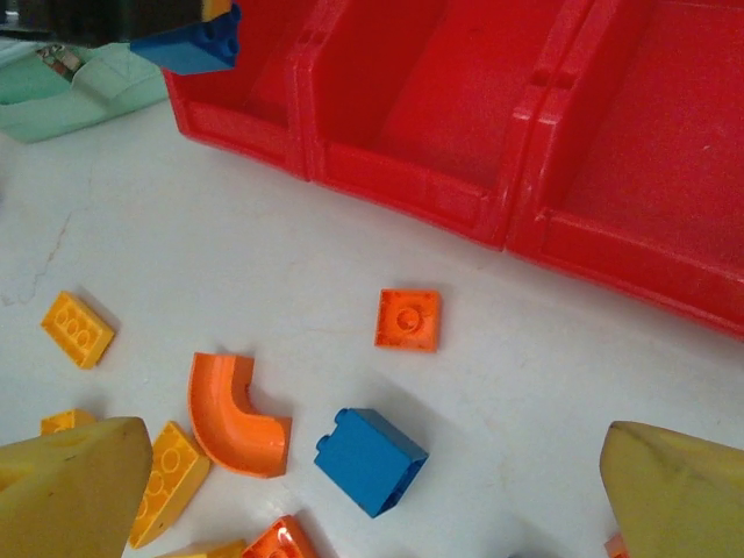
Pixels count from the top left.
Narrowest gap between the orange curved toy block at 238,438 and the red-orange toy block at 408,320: 6.5 cm
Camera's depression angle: 63°
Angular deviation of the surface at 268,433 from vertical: 64°
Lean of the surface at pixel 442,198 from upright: 49°
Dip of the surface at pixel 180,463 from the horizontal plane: 2°
